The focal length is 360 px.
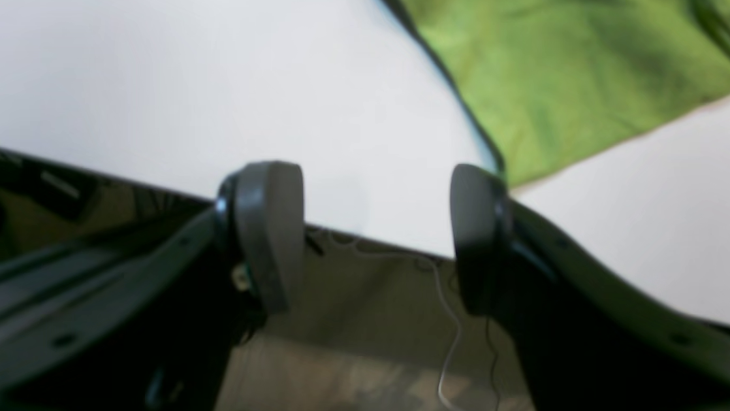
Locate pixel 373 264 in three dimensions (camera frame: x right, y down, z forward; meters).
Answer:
(0.023, 0.159, 0.963)

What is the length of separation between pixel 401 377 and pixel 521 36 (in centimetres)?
105.4

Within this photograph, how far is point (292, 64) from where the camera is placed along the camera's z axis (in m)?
0.151

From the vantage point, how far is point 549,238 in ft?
0.253

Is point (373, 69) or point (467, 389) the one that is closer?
point (373, 69)

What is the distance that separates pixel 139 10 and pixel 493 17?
144 millimetres

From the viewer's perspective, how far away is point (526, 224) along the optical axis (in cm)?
8.1

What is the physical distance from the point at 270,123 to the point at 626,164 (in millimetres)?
163

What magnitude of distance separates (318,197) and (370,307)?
87.6 cm

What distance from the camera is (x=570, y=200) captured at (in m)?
0.165

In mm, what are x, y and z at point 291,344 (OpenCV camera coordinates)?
(-203, 387, 989)

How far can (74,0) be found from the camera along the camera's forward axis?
0.477 ft

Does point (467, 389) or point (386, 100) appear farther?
point (467, 389)

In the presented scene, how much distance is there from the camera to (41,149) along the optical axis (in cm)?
15.3

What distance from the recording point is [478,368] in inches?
41.11

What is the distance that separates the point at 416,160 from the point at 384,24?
0.058m

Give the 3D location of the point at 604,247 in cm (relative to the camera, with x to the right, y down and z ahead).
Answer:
(11.6, 2.0, 16.9)

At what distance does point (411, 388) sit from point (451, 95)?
42.02 inches

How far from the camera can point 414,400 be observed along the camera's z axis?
1.049 metres

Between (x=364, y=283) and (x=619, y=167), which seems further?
(x=364, y=283)

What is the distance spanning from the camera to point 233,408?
1008mm
